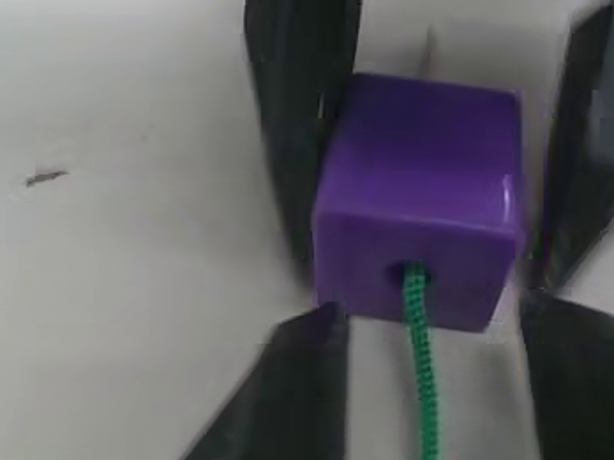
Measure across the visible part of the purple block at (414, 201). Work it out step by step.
Actual span ≈ 2.8 cm
Endpoints: (318, 188), (522, 216)
Span in the image = sqrt((522 - 318)^2 + (216 - 188)^2) = 206 px
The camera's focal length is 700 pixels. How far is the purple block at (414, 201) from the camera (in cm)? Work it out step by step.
Depth = focal length * actual span / span in the image = 700 * 2.8 / 206 = 9.5 cm
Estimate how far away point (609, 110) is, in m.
0.096
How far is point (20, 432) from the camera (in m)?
0.101
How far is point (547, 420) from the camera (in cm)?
8.2
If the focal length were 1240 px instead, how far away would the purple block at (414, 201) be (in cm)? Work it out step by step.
Depth = focal length * actual span / span in the image = 1240 * 2.8 / 206 = 16.9 cm
